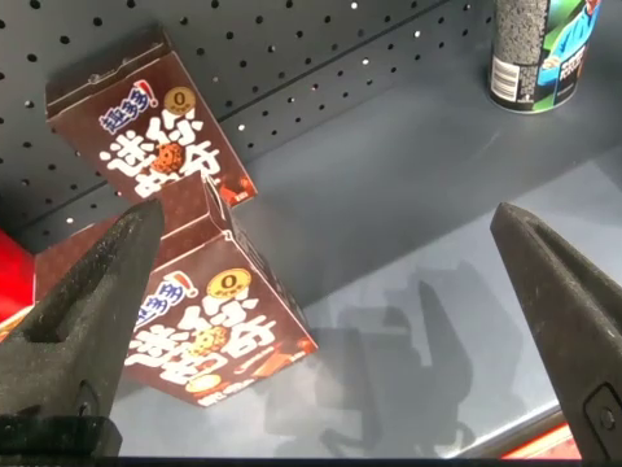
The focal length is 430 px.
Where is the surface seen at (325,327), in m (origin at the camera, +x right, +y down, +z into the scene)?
(0.010, 0.065, 0.299)

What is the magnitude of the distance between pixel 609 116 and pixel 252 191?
285mm

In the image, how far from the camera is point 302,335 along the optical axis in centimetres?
26.3

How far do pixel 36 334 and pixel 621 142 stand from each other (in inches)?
14.79

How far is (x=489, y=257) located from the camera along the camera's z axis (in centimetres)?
29.7

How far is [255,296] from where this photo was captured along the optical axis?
208mm

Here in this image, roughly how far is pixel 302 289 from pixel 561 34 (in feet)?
0.807

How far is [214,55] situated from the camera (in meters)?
0.324

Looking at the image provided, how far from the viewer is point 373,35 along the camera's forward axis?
14.53 inches

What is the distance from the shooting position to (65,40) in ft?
0.906

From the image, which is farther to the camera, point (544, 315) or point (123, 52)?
point (123, 52)

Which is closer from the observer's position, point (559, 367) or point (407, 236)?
point (559, 367)

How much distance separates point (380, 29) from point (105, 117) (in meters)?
0.233

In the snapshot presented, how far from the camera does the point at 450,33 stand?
0.392 meters

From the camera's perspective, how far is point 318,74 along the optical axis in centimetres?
37.2

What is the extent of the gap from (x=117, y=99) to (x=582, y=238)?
31.2 centimetres

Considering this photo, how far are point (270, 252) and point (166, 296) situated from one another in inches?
6.74

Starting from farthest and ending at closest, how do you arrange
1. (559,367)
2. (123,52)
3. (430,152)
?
(430,152), (123,52), (559,367)

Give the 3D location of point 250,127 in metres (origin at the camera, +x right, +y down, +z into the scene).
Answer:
(-0.053, -0.094, 0.384)

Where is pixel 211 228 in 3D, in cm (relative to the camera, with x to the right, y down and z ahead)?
(-3.8, -0.2, 16.6)

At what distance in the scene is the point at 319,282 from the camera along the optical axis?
12.53 inches

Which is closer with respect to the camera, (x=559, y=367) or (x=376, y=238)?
(x=559, y=367)

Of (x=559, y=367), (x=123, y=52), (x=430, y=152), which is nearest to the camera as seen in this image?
(x=559, y=367)
